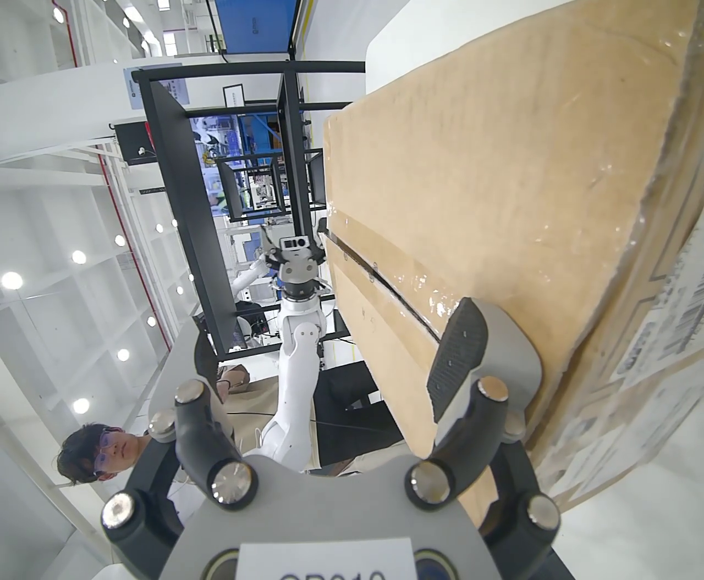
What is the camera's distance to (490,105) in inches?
3.26

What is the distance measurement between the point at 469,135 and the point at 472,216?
3.0cm

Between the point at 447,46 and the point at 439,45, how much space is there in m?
0.019

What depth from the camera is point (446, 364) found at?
9.0 centimetres

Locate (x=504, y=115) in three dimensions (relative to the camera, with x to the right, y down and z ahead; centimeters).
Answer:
(5.1, -5.5, 7.9)

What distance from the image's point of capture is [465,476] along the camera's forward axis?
0.060 metres

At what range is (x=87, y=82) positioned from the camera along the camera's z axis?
269.8cm

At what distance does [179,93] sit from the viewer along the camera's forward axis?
2.830 m

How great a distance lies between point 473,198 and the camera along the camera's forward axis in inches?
3.97

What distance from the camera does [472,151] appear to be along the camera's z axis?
0.097 m

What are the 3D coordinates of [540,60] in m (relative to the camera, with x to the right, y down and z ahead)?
(0.053, -0.062, 0.064)

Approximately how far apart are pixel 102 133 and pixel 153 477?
4.469 m

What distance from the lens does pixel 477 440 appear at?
6.3 centimetres

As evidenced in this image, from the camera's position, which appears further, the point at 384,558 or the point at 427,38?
the point at 427,38

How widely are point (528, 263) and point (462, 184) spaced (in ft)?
0.134

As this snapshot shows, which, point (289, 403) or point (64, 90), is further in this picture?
point (64, 90)
